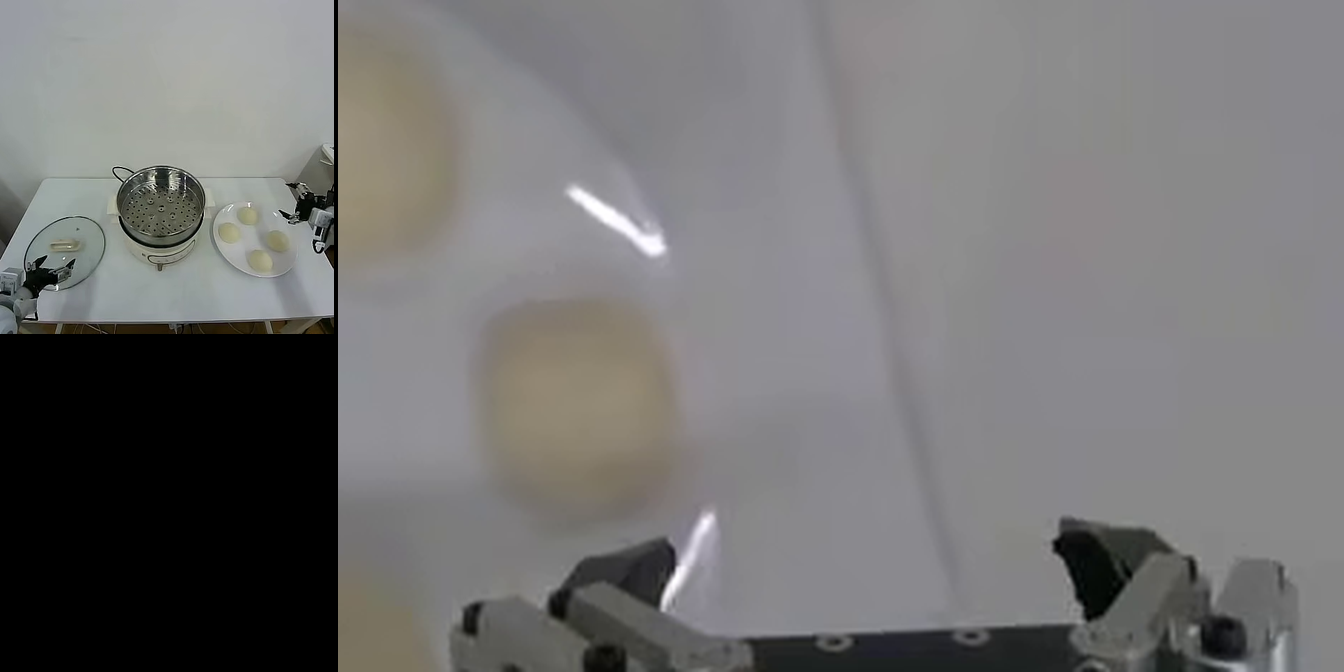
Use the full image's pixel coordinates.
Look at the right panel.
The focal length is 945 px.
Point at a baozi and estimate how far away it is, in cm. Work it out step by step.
Pixel: (577, 401)
Edge pixels: (578, 302), (578, 513)
Apparent span = 513 - 302 = 211 px
Physical span ≈ 8.9 cm
Distance = focal length × physical span / apparent span = 945 × 8.9 / 211 = 39.9 cm
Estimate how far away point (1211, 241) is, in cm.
44.1
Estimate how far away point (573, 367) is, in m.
0.396
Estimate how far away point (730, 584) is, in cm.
43.6
